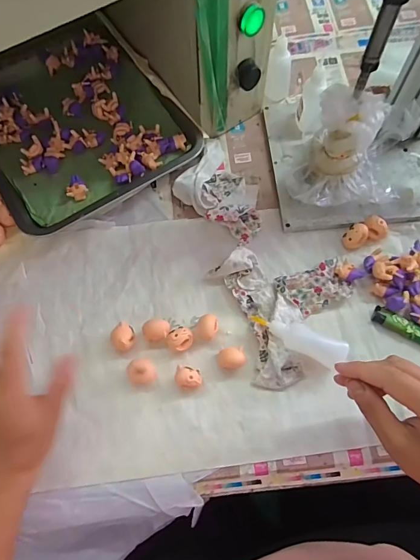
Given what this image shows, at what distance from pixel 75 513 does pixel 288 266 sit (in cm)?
35.2

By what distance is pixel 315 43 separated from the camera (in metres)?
0.59

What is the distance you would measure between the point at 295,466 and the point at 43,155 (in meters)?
0.48

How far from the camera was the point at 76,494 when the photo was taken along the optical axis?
1.147 ft

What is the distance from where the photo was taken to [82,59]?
22.34 inches

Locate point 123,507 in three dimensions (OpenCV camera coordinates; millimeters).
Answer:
(-87, 230, 355)

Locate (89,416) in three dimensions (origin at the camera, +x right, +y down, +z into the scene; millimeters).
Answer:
(-131, 149, 386)

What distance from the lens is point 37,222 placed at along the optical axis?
0.45m

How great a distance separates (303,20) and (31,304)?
0.60 meters

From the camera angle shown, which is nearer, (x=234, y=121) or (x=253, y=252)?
(x=253, y=252)

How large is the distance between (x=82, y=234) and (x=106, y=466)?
27.5 cm

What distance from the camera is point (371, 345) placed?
1.335 ft

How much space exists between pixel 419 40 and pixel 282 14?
29.8 centimetres

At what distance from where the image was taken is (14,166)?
48.9 cm

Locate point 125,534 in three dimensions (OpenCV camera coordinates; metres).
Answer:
(-0.097, 0.294, 0.404)

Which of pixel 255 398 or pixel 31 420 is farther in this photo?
pixel 255 398

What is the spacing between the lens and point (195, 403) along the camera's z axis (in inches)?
15.31

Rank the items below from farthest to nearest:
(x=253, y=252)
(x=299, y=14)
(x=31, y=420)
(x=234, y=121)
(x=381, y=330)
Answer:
(x=299, y=14) → (x=234, y=121) → (x=253, y=252) → (x=381, y=330) → (x=31, y=420)

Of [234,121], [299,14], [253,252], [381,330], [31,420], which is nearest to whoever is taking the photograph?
[31,420]

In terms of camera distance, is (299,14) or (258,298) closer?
(258,298)

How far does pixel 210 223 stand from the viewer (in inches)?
18.93

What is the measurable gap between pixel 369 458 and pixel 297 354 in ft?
0.41

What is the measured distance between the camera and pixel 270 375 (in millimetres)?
389
